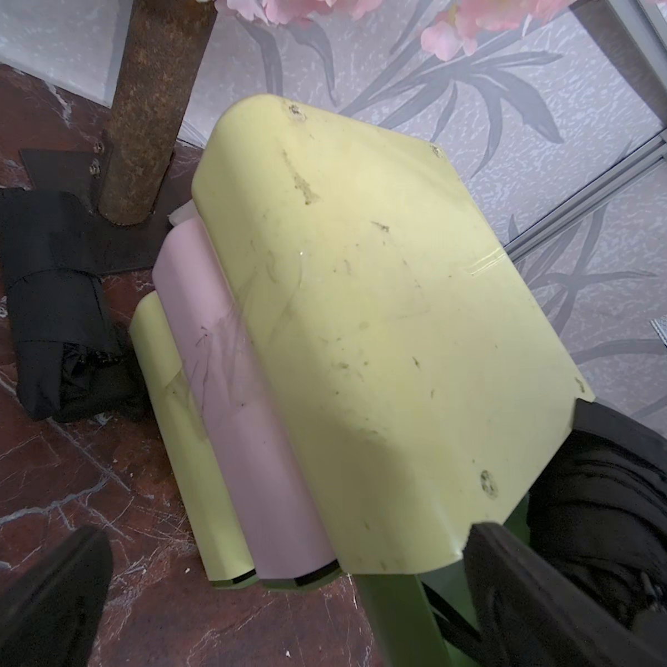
Distance from the fingertips to the brown post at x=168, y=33: twenty-nine centimetres.
